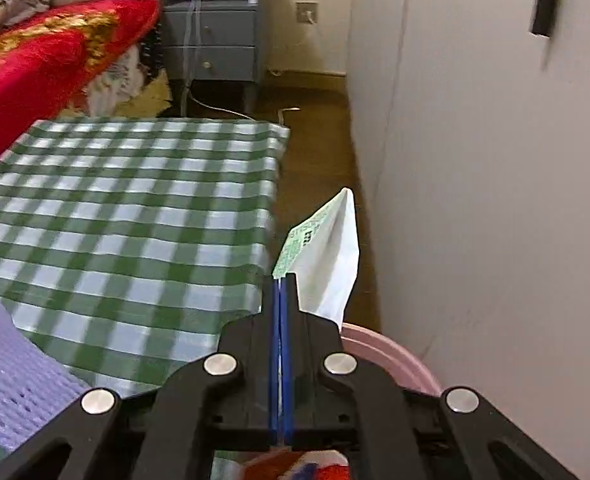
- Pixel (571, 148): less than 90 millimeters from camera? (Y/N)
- N
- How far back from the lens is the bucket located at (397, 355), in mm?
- 374 millimeters
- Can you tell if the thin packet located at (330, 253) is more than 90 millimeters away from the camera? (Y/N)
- Y
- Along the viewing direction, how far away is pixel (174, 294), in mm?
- 367 millimeters
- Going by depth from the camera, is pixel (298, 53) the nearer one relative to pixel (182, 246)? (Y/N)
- N
